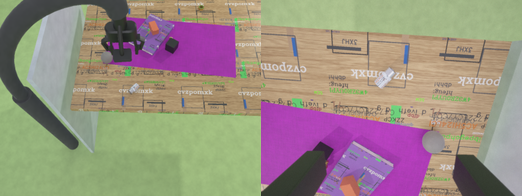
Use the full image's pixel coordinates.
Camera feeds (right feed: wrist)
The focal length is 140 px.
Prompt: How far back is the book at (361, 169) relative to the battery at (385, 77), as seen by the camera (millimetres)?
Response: Around 92 mm

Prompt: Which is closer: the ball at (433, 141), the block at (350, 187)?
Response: The ball

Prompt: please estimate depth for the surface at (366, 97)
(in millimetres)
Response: Around 357 mm

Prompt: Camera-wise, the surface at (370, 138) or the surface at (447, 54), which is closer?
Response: The surface at (447, 54)

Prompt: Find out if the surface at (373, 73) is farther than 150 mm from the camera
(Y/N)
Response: Y

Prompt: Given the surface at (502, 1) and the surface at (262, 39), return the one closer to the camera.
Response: The surface at (262, 39)

